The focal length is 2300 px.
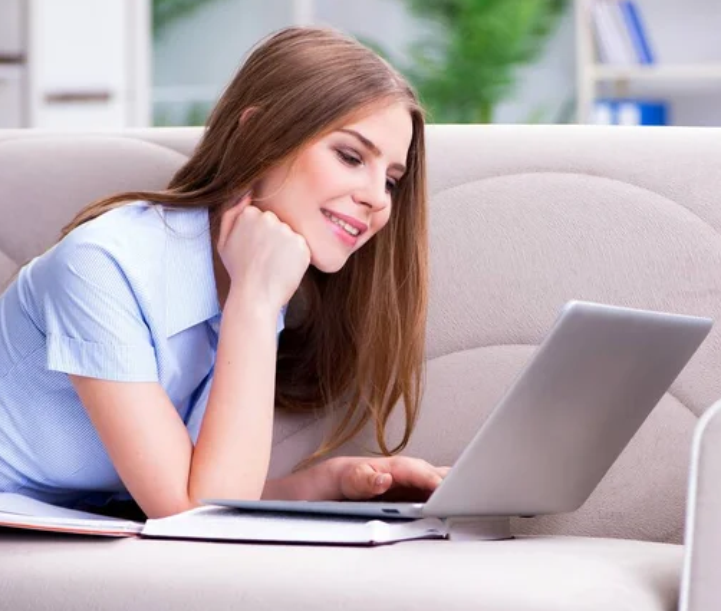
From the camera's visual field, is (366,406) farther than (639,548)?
Yes

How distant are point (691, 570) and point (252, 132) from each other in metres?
1.07

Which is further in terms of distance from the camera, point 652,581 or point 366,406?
point 366,406

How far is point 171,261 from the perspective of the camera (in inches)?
97.2

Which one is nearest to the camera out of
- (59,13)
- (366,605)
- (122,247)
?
(366,605)

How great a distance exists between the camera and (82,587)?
1.78 metres

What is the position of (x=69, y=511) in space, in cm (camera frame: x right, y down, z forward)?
(-30, 21, 235)

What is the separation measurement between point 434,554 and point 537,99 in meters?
8.31

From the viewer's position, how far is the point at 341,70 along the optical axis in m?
2.58

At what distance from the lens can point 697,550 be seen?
1642mm

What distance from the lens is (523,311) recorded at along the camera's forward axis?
2685mm

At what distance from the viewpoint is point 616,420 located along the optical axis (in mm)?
2248

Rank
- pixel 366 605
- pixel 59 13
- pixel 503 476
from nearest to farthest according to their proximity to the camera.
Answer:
pixel 366 605
pixel 503 476
pixel 59 13

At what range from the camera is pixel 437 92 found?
32.6 feet

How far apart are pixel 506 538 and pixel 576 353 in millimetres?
332

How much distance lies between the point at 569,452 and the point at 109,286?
1.62 feet

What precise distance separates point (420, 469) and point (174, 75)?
810cm

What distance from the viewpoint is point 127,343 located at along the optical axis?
2.26 meters

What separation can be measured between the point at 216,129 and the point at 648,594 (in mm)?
1113

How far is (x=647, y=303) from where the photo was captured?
8.60 ft

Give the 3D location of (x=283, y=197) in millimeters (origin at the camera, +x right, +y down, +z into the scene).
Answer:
(-85, -120, 2553)

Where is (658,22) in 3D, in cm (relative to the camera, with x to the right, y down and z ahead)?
(124, -118, 959)
